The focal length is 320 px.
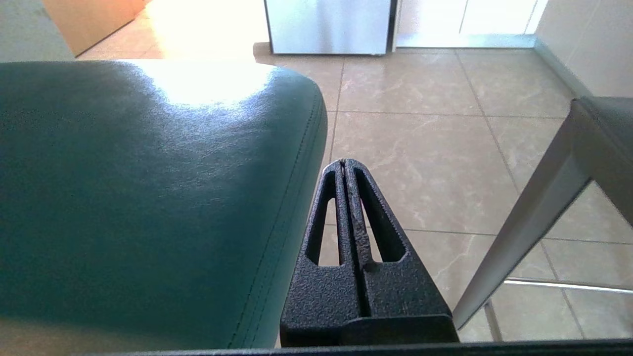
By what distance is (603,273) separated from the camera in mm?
813

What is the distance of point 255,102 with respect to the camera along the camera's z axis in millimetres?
248

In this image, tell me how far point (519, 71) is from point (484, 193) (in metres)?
0.938

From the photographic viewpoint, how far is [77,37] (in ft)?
6.283

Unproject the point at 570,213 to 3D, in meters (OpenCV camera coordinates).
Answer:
(0.761, 0.103, 0.959)

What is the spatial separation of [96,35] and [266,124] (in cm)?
247.3

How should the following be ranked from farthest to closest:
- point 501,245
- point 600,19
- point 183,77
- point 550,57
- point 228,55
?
1. point 228,55
2. point 550,57
3. point 600,19
4. point 501,245
5. point 183,77

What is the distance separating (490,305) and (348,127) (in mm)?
852

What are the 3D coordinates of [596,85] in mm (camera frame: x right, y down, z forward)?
(1083, -369, 1241)

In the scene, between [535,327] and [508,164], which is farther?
[508,164]

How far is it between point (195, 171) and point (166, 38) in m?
2.322

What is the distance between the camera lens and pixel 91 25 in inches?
78.81

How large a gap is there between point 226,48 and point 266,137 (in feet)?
6.421

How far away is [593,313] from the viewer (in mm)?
742

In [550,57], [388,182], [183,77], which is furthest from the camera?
[550,57]

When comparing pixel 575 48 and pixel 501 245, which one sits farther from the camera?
pixel 575 48

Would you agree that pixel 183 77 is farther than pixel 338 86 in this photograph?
No

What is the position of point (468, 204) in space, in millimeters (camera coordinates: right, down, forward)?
(463, 78, 996)

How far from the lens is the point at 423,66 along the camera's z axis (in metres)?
1.662

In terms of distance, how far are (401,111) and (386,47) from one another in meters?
0.540

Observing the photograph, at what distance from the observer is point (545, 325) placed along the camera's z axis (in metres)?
0.725

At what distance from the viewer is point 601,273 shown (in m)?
0.813

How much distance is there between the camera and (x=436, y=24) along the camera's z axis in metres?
1.712
